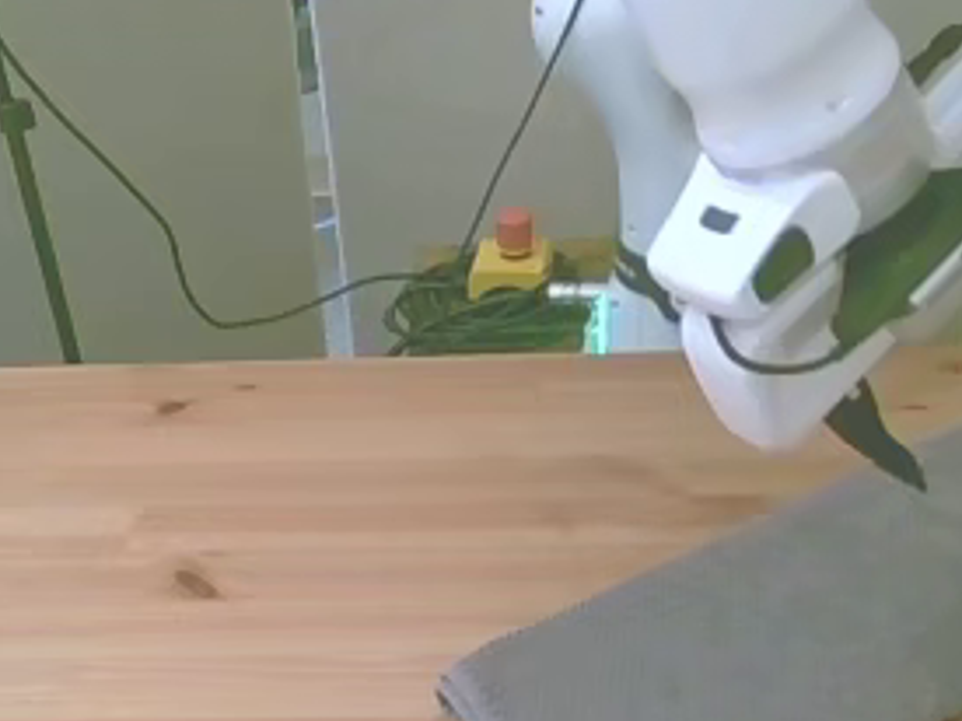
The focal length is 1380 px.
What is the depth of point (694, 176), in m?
0.59
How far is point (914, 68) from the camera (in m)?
0.59
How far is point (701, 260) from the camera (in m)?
0.57
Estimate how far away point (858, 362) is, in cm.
61.7
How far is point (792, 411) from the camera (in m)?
0.61
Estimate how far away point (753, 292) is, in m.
0.55
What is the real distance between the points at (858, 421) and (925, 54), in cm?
16.5
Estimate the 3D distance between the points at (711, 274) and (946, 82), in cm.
14.5
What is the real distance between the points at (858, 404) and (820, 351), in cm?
4.8
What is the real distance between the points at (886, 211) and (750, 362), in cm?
8.5
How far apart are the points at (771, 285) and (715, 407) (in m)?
0.08
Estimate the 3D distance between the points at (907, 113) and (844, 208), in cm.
4.4
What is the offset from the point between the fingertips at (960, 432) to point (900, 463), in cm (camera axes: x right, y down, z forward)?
-3.9, 1.6, -2.9
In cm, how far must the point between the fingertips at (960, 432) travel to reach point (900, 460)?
5.1
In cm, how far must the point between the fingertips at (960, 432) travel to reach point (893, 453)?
5.7
